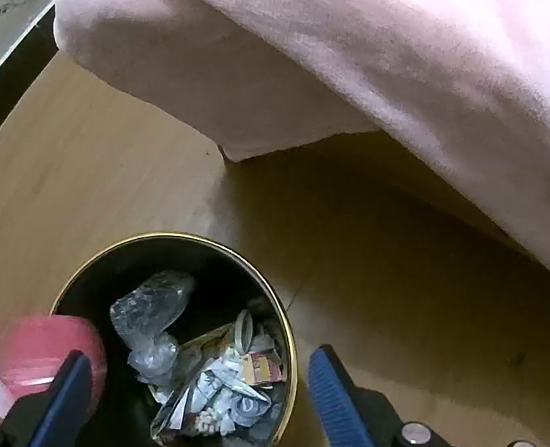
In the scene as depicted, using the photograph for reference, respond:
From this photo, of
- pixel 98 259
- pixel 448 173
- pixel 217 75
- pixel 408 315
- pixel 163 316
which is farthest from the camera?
pixel 408 315

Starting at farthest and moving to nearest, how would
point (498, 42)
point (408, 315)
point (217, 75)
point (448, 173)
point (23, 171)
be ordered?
point (23, 171)
point (408, 315)
point (217, 75)
point (448, 173)
point (498, 42)

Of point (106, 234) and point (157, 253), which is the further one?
point (106, 234)

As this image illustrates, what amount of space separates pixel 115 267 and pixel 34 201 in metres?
0.44

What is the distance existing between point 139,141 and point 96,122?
123 millimetres

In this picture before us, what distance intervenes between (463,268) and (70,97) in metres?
0.82

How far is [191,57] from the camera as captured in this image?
0.812ft

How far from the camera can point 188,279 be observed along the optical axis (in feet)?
1.40

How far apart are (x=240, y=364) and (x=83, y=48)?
0.41 meters

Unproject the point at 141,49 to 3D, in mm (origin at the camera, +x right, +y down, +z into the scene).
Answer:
(-88, -125, 253)

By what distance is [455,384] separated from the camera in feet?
1.63

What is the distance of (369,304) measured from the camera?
54.9 cm

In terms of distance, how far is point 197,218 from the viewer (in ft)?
2.04

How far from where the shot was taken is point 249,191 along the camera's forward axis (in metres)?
0.63

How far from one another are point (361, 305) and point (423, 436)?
48.8 cm

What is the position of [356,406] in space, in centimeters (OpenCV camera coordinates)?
(2.1, 4.3, 8.8)

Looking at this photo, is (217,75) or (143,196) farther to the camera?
(143,196)

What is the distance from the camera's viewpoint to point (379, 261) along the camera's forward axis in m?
0.57

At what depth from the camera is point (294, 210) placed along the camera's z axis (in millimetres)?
610

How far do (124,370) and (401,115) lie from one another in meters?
0.42

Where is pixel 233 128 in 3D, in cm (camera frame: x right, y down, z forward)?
(-3.2, -7.8, 32.2)

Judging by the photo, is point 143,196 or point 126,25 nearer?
point 126,25

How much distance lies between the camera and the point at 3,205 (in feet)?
2.22
